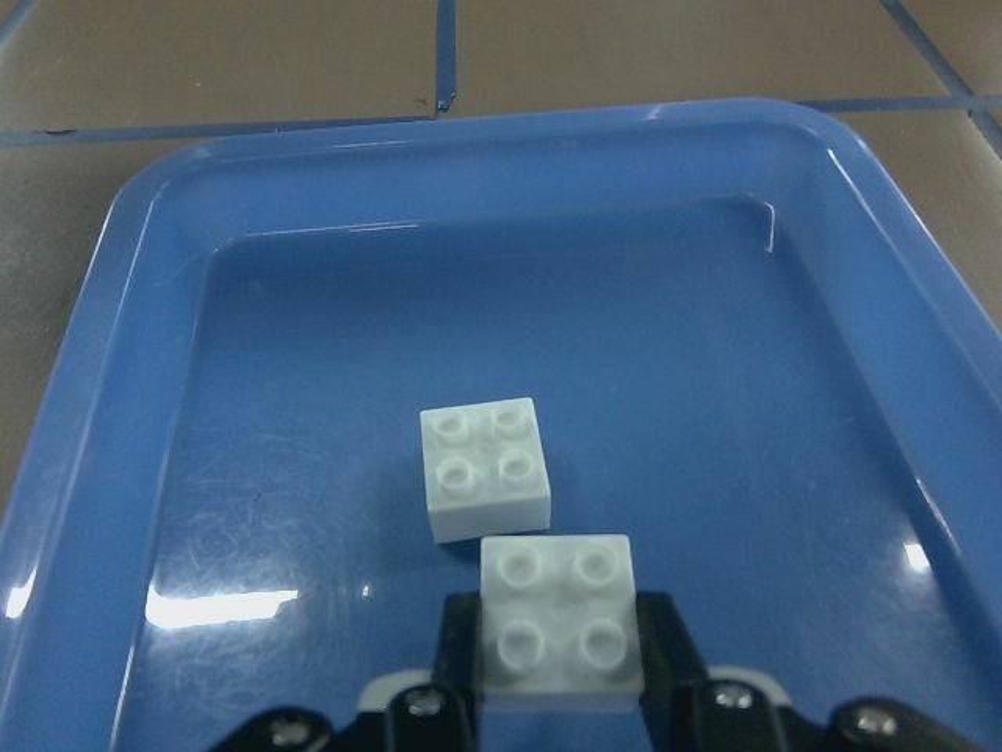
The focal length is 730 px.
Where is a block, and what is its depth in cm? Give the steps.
Pixel: (486, 466)
Edges: (424, 477), (544, 462)
Apparent size = sqrt((544 - 424)**2 + (477 - 462)**2) = 121 px
Physical size ~ 3.2 cm
Depth = focal length * physical size / apparent size = 730 * 3.2 / 121 = 19.3 cm
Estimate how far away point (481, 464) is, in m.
0.194
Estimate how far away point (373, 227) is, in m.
0.283
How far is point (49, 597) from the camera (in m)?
0.170
